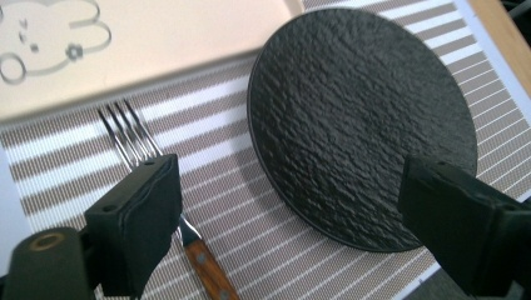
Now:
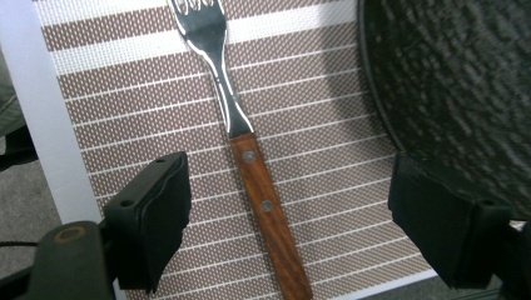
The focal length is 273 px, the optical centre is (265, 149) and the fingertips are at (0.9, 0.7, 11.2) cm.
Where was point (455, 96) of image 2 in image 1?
[336, 177]
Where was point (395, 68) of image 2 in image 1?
[288, 168]
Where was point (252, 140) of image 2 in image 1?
[201, 244]
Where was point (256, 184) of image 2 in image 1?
[211, 279]
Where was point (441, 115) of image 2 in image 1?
[330, 191]
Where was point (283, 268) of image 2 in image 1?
out of view
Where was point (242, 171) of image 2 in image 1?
[198, 272]
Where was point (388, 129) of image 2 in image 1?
[296, 211]
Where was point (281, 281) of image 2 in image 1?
out of view
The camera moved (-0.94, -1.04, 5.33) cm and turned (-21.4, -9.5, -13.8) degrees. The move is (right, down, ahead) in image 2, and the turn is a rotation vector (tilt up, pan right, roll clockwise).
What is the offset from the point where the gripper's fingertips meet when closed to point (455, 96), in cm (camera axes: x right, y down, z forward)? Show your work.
In image 1: (336, 177)
Lens distortion: small
With the camera's turn undone = (336, 177) rotated by (21.4, 9.5, 13.8) degrees = (392, 96)
Disparity in x = 392 - 455 = -63 px
Pixels from centre = 392 - 265 = 127 px
Depth = (focal length * move right - pixels from centre * move ahead) / disparity = (273 * (-0.94) - 127 * 5.33) / (-63) = (-256.62 - 676.91) / (-63) = -933.53 / (-63) = 14.8 cm
Right of the camera = (x - centre x) * depth / focal length = (455 - 265) * 14.8 / 273 = 10.3 cm
Down from the camera = (y - centre y) * depth / focal length = (96 - 149) * 14.8 / 273 = -2.9 cm
From the fingertips = (right, down, depth) - fingertips = (10.3, -2.9, 14.8) - (0.9, 0.7, 11.2) = (9.4, -3.6, 3.6) cm
Is that point where the fingertips would close? no
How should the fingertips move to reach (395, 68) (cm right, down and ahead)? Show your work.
In image 1: (288, 168)
Lens distortion: small
With the camera's turn undone = (288, 168) rotated by (21.4, 9.5, 13.8) degrees = (344, 74)
Disparity in x = 344 - 395 = -51 px
Pixels from centre = 344 - 265 = 79 px
Depth = (focal length * move right - pixels from centre * move ahead) / disparity = (273 * (-0.94) - 79 * 5.33) / (-51) = (-256.62 - 421.07) / (-51) = -677.69 / (-51) = 13.3 cm
Right of the camera = (x - centre x) * depth / focal length = (395 - 265) * 13.3 / 273 = 6.3 cm
Down from the camera = (y - centre y) * depth / focal length = (68 - 149) * 13.3 / 273 = -3.9 cm
From the fingertips = (right, down, depth) - fingertips = (6.3, -3.9, 13.3) - (0.9, 0.7, 11.2) = (5.4, -4.6, 2.1) cm
Is that point where the fingertips would close? no
